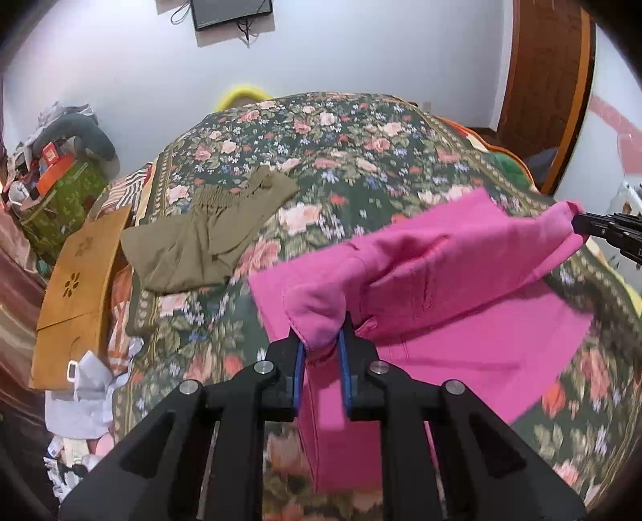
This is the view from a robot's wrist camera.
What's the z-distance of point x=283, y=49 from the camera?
Depth: 97.6 cm.
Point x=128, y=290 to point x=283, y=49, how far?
Around 135.7 cm.
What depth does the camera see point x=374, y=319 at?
The camera is 14.8 cm from point x=374, y=319.
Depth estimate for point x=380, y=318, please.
Somewhere near 15.0 cm.
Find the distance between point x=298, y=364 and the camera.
About 8.3 cm from the camera.
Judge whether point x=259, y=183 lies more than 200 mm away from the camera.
Yes
